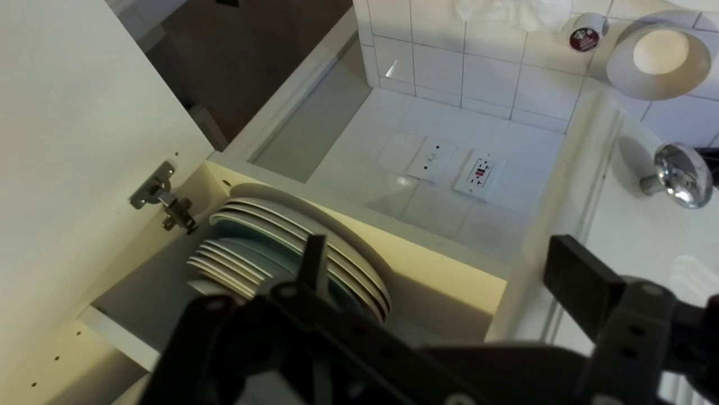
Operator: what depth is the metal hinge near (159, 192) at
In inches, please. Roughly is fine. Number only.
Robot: 20
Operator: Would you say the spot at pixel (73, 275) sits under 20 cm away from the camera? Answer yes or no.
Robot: No.
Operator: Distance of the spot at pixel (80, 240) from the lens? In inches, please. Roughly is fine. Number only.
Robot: 18
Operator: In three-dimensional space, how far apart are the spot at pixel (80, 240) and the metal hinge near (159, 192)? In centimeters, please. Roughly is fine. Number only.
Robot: 10
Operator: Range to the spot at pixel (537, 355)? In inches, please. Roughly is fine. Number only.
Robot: 4
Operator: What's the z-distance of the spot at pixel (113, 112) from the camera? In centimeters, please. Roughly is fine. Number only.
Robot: 44
